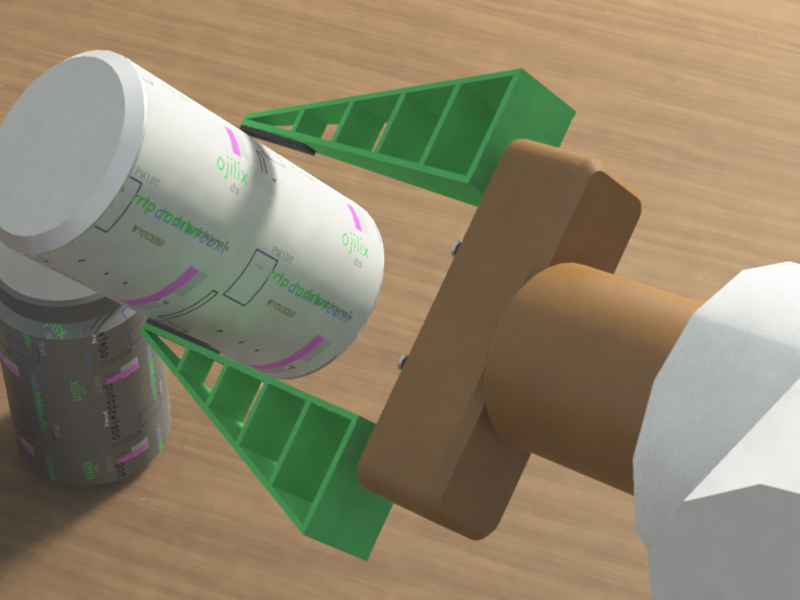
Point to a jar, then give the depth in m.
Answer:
(78,377), 0.869 m

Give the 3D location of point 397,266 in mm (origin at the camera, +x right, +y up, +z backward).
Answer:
(-1, 18, -1042)

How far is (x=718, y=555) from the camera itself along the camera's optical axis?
38.2cm

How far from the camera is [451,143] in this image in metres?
0.540

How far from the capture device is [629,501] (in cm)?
93.3

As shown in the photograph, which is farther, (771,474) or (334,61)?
(334,61)

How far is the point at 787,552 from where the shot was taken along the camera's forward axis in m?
0.366

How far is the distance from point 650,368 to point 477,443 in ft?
0.205

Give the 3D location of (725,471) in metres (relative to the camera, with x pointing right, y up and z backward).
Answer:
(0.065, -0.034, -0.380)

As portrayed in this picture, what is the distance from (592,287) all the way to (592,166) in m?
0.038

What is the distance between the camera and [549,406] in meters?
0.466

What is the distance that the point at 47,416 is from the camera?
892 mm

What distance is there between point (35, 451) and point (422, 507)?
18.46 inches

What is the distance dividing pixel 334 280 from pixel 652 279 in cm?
45.9

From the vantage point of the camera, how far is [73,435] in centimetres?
89.9

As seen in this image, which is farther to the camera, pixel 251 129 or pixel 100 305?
pixel 100 305

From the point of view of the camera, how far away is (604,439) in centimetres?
45.5

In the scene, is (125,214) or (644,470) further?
(125,214)
